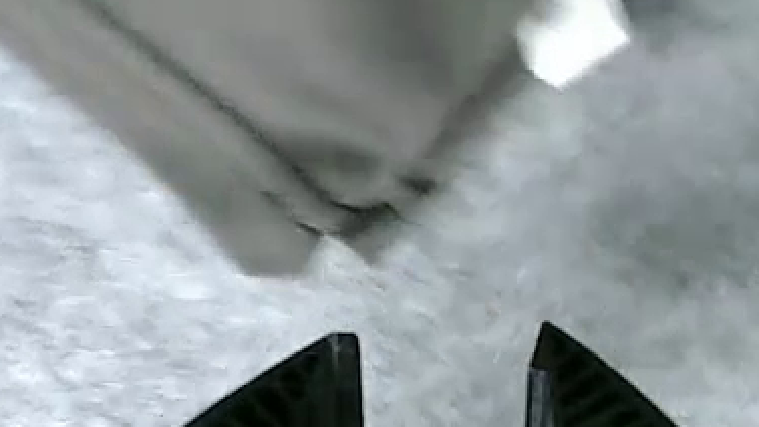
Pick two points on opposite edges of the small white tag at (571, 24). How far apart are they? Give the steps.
Real size ≈ 1.6 cm
Edges: (540, 0), (610, 53)
Size in the image = √((610 − 540)² + (53 − 0)²) = 88 px
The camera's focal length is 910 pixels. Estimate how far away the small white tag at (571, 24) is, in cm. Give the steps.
Depth = focal length × real size / size in the image = 910 × 1.6 / 88 = 16.5 cm
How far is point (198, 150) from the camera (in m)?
0.18
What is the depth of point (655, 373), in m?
0.21
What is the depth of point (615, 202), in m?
0.19
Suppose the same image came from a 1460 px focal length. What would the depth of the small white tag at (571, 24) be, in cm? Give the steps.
Depth = focal length × real size / size in the image = 1460 × 1.6 / 88 = 26.5 cm
